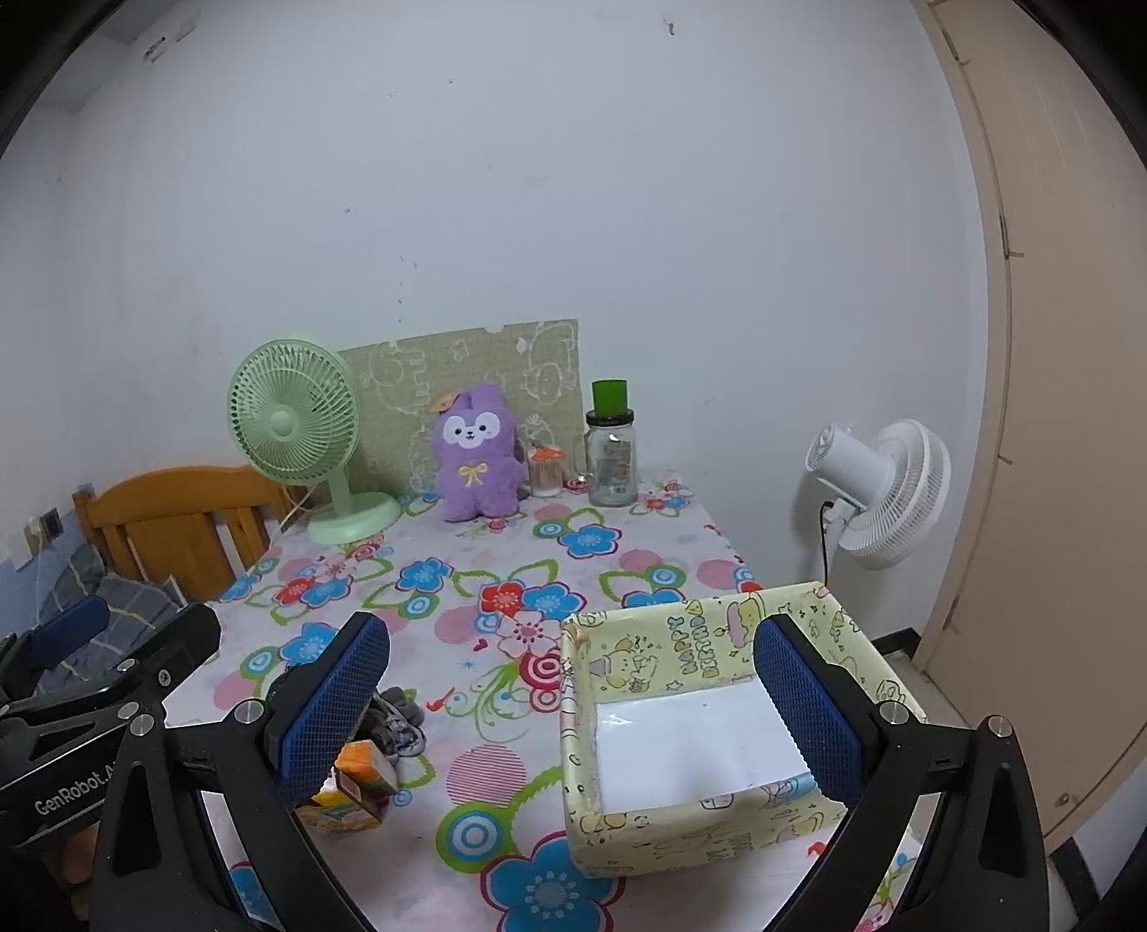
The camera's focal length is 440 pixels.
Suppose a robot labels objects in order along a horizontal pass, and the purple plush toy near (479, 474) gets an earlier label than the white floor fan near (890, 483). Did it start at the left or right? left
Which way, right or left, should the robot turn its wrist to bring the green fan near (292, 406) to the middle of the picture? left
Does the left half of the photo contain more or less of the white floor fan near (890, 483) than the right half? less
